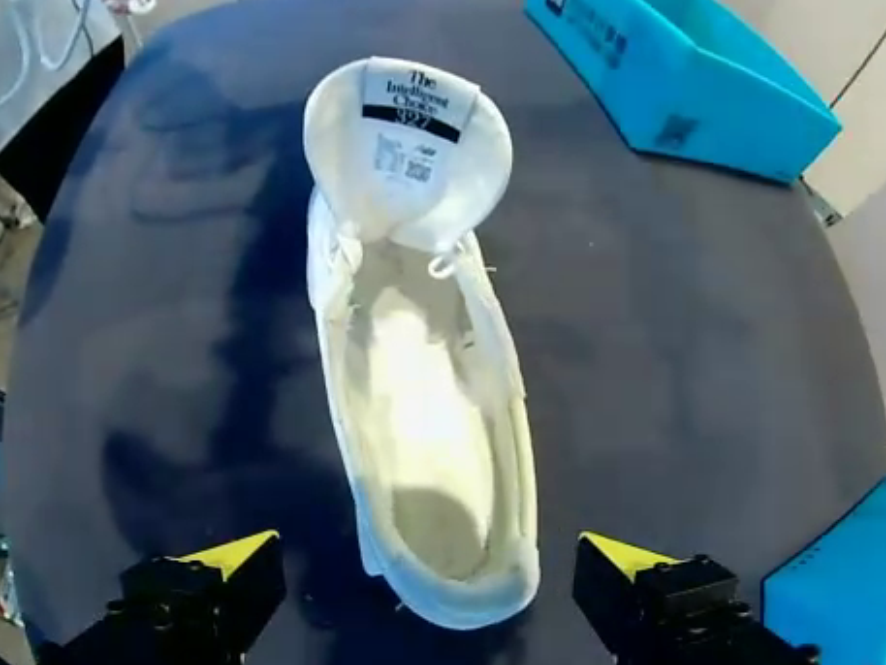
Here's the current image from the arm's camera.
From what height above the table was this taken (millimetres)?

241 millimeters

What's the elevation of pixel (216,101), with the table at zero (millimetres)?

0 millimeters

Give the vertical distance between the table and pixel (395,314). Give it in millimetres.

18 millimeters

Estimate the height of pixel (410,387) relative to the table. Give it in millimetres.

16 millimeters

